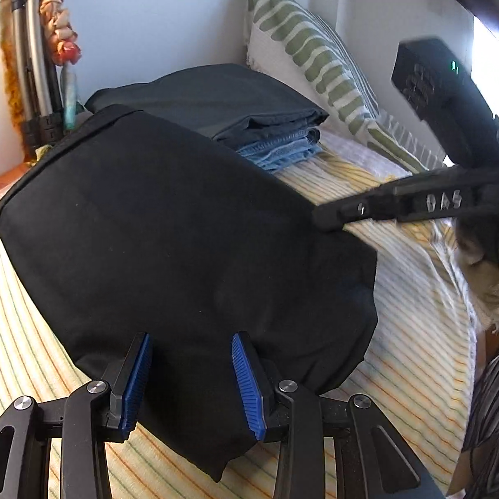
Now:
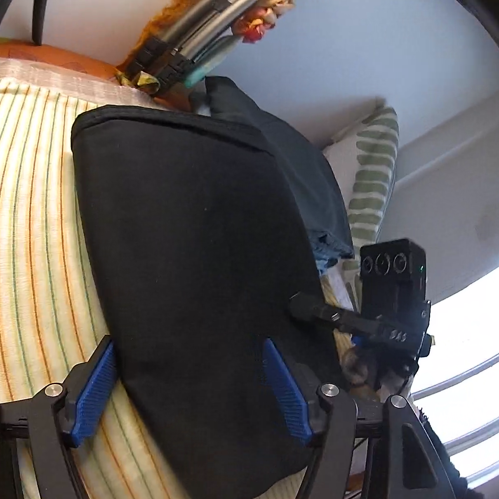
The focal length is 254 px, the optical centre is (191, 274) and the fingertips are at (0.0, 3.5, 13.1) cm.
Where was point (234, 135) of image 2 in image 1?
[83, 134]
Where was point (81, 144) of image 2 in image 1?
[1, 237]
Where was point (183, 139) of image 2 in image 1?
[44, 177]
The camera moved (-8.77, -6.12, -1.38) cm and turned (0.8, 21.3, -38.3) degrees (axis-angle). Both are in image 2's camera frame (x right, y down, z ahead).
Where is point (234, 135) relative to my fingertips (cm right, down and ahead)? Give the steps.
Match in image 1: (83, 134)
Lens distortion: significant, but it mostly cancels in the depth
Corrected for the turn = (83, 134) rotated by (-0.8, -21.3, 38.3) degrees = (98, 40)
Parallax in x = 98 - 234 = -136 px
Pixels from centre = 98 - 191 = -93 px
Depth = (focal length · move right - pixels from centre · move ahead) / parallax = (254 · (-8.77) - (-93) · (-1.38)) / (-136) = (-2227.58 - 128.34) / (-136) = -2355.92 / (-136) = 17.3 cm
Right of the camera ≈ 3.4 cm
Down from the camera ≈ -10.6 cm
Offset = (right, down, depth) - fingertips = (3.4, -10.6, 17.3) - (0.0, 3.5, 13.1) = (3.4, -14.1, 4.2) cm
Is that point where the fingertips would close? no
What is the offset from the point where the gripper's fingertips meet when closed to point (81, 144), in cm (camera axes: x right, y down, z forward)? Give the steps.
Match in image 1: (1, 237)
Lens distortion: too large to triangulate
Depth ≈ 12.2 cm
Right of the camera ≈ -6.3 cm
Down from the camera ≈ -7.4 cm
Offset = (right, down, depth) - fingertips = (-6.3, -7.4, 12.2) - (0.0, 3.5, 13.1) = (-6.3, -10.9, -0.9) cm
Is that point where the fingertips would close? no
